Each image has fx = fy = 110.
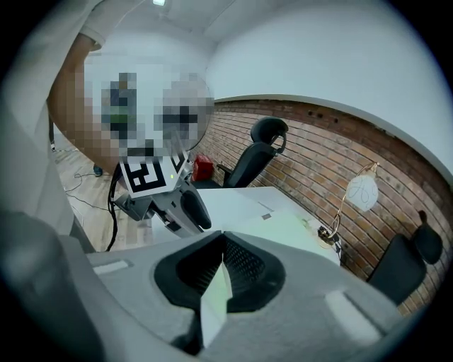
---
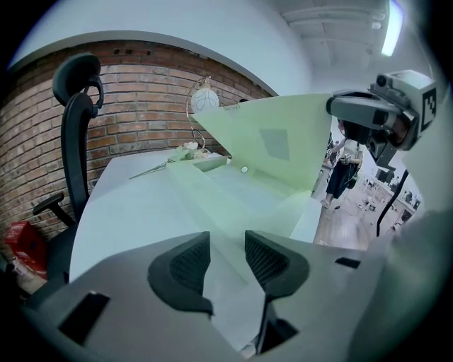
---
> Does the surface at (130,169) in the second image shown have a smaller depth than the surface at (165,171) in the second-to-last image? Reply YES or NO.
NO
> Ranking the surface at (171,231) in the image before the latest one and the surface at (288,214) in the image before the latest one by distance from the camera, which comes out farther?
the surface at (288,214) in the image before the latest one
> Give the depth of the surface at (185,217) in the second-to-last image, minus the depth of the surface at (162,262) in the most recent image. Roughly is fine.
10 cm
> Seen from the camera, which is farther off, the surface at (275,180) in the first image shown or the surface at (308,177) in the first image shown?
the surface at (275,180) in the first image shown
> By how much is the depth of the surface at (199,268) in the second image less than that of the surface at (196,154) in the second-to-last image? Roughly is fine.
210 cm
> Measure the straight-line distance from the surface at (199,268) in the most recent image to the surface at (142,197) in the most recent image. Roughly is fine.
23 cm
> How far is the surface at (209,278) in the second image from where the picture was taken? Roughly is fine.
11 cm
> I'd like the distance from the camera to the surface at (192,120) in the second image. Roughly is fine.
68 cm
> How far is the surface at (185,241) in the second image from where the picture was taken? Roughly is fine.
9 cm
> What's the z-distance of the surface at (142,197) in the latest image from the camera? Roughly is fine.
22 cm
